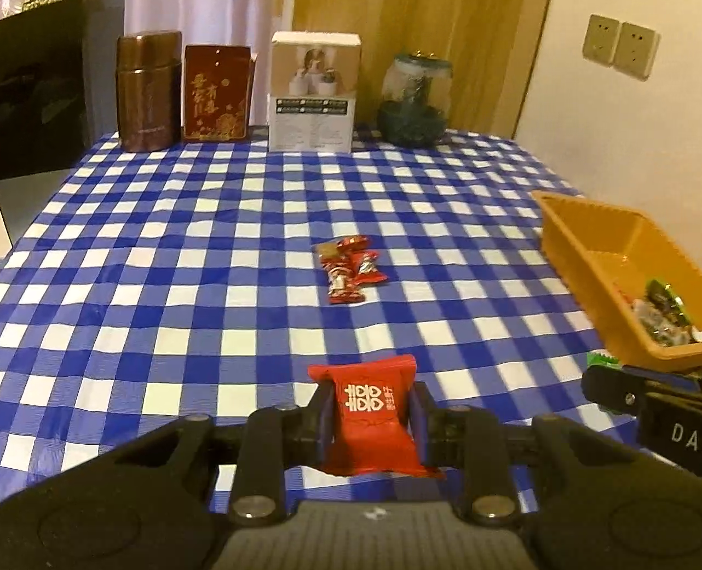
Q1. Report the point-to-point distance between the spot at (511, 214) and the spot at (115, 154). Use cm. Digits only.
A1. 61.6

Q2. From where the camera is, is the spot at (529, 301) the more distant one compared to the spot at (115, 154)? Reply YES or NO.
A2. NO

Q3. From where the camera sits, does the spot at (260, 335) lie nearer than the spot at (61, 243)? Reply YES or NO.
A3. YES

